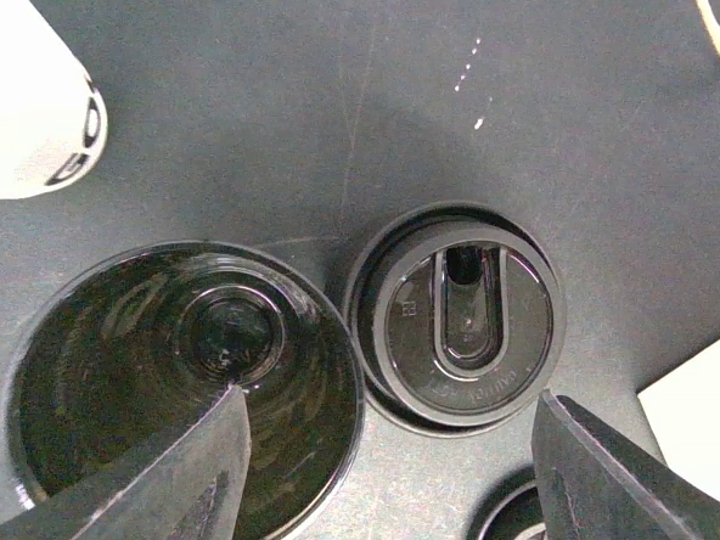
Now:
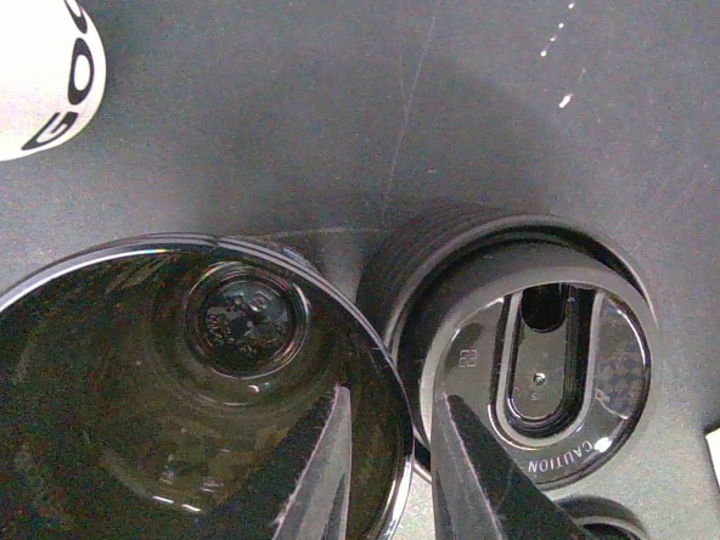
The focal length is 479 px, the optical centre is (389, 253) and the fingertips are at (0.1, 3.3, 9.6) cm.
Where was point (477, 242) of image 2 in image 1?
[409, 224]
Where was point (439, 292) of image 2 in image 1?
[382, 264]
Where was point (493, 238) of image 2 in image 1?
[422, 222]
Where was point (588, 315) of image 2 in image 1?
[497, 269]
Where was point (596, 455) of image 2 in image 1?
[521, 381]
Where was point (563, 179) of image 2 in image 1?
[486, 185]
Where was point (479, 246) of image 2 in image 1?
[412, 228]
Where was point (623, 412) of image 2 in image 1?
[537, 345]
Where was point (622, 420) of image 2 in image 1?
[537, 351]
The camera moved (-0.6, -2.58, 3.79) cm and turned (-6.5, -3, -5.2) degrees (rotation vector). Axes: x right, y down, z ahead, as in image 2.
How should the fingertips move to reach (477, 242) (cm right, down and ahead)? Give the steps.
Match in image 1: (409, 224)
Lens distortion: small
Corrected for the turn = (409, 224) rotated by (6.5, 3, 5.2) degrees = (440, 172)
Shift in y = 172 - 242 = -70 px
Pixels from centre = 172 - 253 = -81 px
Depth = (focal length * move down - pixels from centre * move ahead) / shift = (479 * (-2.58) - (-81) * 3.79) / (-70) = (-1235.82 - (-306.99)) / (-70) = -928.83 / (-70) = 13.3 cm
Right of the camera = (x - centre x) * depth / focal length = (477 - 389) * 13.3 / 479 = 2.4 cm
Down from the camera = (y - centre y) * depth / focal length = (242 - 253) * 13.3 / 479 = -0.3 cm
Offset = (right, down, depth) - fingertips = (2.4, -0.3, 13.3) - (0.1, 3.3, 9.6) = (2.3, -3.6, 3.7) cm
If I closed now, would that point be between the fingertips? no
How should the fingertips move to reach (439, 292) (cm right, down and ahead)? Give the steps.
Match in image 1: (382, 264)
Lens distortion: small
Corrected for the turn = (382, 264) rotated by (6.5, 3, 5.2) degrees = (409, 210)
Shift in y = 210 - 292 = -82 px
Pixels from centre = 210 - 253 = -43 px
Depth = (focal length * move down - pixels from centre * move ahead) / shift = (479 * (-2.58) - (-43) * 3.79) / (-82) = (-1235.82 - (-162.97)) / (-82) = -1072.85 / (-82) = 13.1 cm
Right of the camera = (x - centre x) * depth / focal length = (439 - 389) * 13.1 / 479 = 1.4 cm
Down from the camera = (y - centre y) * depth / focal length = (292 - 253) * 13.1 / 479 = 1.1 cm
Offset = (right, down, depth) - fingertips = (1.4, 1.1, 13.1) - (0.1, 3.3, 9.6) = (1.3, -2.2, 3.5) cm
If I closed now, would that point be between the fingertips? no
